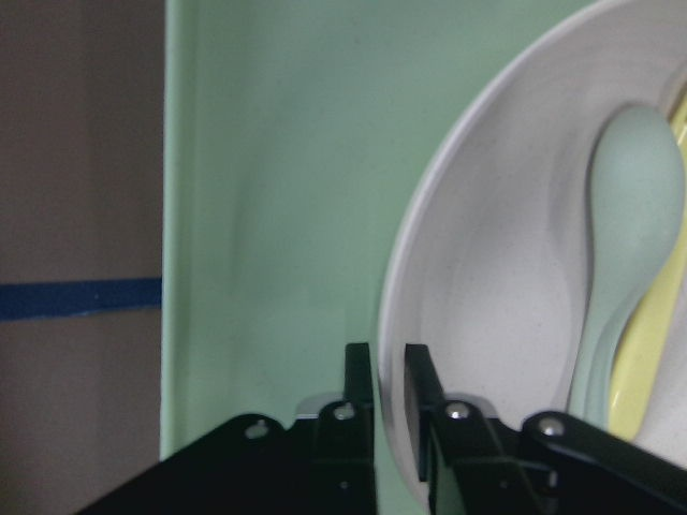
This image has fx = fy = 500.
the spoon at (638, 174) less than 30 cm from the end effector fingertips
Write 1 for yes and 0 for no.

1

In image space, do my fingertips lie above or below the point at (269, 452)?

above

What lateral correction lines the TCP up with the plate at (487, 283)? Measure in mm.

right by 38 mm

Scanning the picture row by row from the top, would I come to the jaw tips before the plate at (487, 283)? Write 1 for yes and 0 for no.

0

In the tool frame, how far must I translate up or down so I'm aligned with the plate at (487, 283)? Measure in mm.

up by 23 mm

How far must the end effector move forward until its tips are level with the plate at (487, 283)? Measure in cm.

approximately 3.1 cm

